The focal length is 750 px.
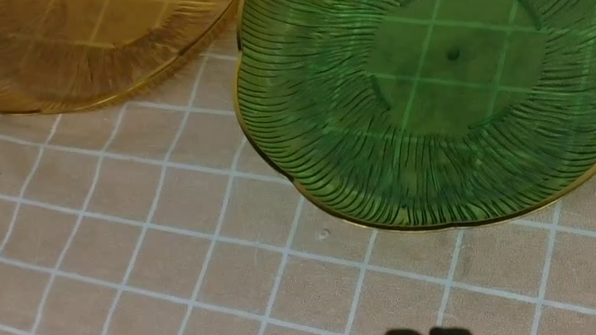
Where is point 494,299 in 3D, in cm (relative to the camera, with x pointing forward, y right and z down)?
(36.5, 9.8, 6.6)

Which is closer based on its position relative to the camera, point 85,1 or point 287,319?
point 287,319

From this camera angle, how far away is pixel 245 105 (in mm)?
425

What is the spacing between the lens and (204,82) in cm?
48.8

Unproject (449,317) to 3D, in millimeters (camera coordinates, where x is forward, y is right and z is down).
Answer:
(369, 76, 75)

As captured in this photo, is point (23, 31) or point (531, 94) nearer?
point (531, 94)

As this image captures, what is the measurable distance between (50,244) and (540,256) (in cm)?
29.7

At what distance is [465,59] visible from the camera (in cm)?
42.1

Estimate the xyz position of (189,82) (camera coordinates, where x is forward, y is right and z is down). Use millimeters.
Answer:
(494, -68, -54)

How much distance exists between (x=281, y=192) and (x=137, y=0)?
0.189 m

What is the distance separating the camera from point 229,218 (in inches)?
17.38

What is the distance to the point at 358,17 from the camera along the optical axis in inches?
18.01

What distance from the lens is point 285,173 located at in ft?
1.281

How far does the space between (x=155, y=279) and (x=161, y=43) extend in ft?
0.513

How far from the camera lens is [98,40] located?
0.533m

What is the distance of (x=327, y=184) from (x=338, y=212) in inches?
1.13

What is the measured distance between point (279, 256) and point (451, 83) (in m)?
0.137

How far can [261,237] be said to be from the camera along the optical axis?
1.405 ft

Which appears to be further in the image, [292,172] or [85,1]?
[85,1]

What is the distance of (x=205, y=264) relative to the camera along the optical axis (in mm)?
436

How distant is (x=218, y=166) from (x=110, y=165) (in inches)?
2.96
